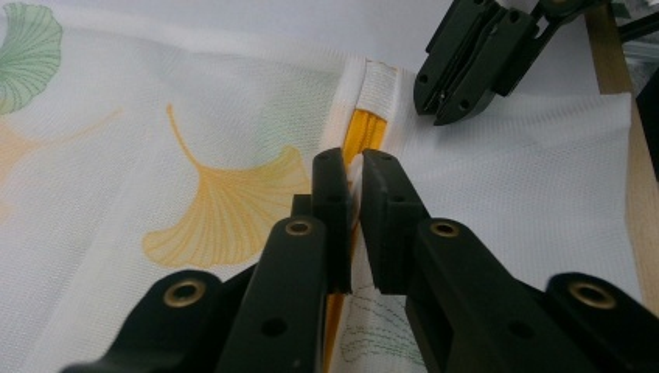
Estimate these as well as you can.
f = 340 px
Prompt: Estimate the distance between the camera and the surface at [505, 80]. Tell me briefly.
Response: Roughly 109 millimetres.

Prompt: Quick one: depth of the surface at [294, 185]? Answer in a sentence.
Response: Its depth is about 121 millimetres.

Prompt: How distant is the orange zipper seen at [366, 129] from the surface at [179, 52]? Answer in a sentence. Write n/a for anything that's not in the picture.
Response: I'd say 91 millimetres.

